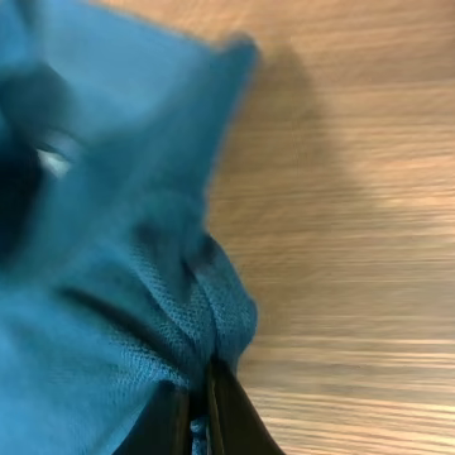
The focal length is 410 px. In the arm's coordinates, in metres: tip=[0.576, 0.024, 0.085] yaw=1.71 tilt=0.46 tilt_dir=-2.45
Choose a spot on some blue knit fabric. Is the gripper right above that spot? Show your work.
Blue knit fabric: at (58, 253)
Going straight down, the gripper lands at: (257, 297)
Gap right in the image ≈ -0.089 m
Gap up in the image ≈ 0.019 m
Image right, in the arm's axes = (cos(yaw), sin(yaw)) = (cos(1.71), sin(1.71)) = (-0.139, 0.990)
Image up, in the arm's axes = (-sin(yaw), cos(yaw)) = (-0.990, -0.139)
Move = gap right * image right + gap up * image up = -0.089 * (-0.139, 0.990) + 0.019 * (-0.990, -0.139) = (-0.006, -0.091) m
Goal = tip + move = (0.576, 0.024) + (-0.006, -0.091) = (0.570, -0.067) m
Distance to move = sqrt((-0.006)^2 + (-0.091)^2) = 0.091 m
Lined up (within 0.02 m)? 0.091 >= 0.02, so no
